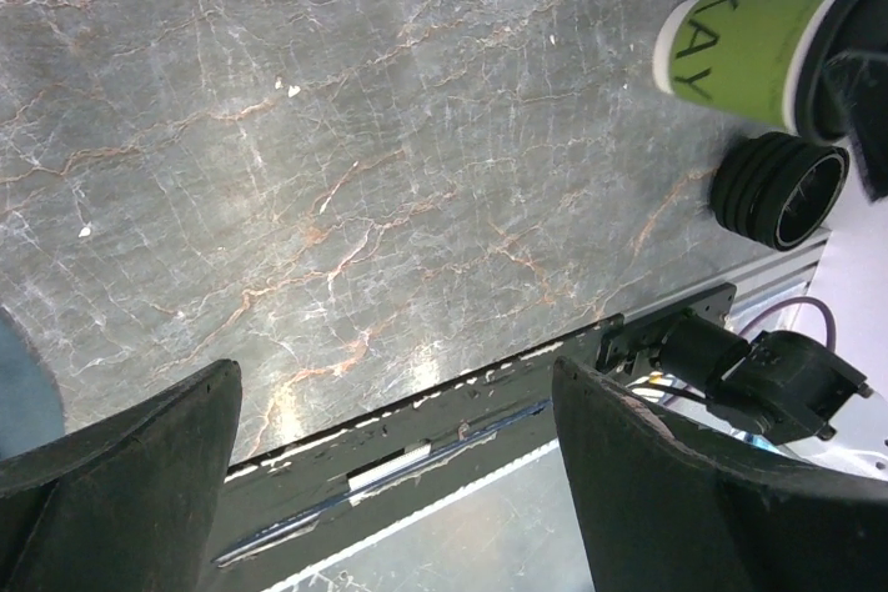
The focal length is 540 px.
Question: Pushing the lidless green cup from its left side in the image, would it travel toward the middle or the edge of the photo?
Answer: The edge.

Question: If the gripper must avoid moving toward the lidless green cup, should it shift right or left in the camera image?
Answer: Left.

